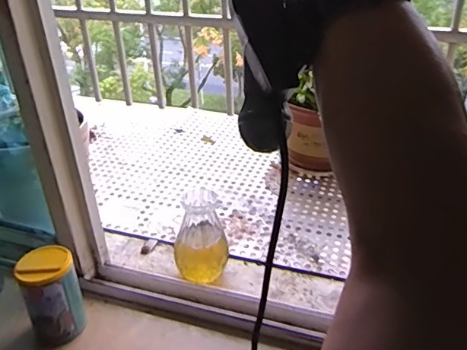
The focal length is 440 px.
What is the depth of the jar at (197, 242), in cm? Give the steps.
Edges: (201, 187), (200, 284)
Real size ~ 15.8 cm
Size in the image = sqrt((201 - 200)**2 + (284 - 187)**2) = 97 px
Distance = focal length * real size / size in the image = 440 * 15.8 / 97 = 71.7 cm
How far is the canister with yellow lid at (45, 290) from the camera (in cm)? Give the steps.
Edges: (37, 248), (71, 341)
Real size ~ 13.0 cm
Size in the image = sqrt((71 - 37)**2 + (341 - 248)**2) = 99 px
Distance = focal length * real size / size in the image = 440 * 13.0 / 99 = 57.8 cm
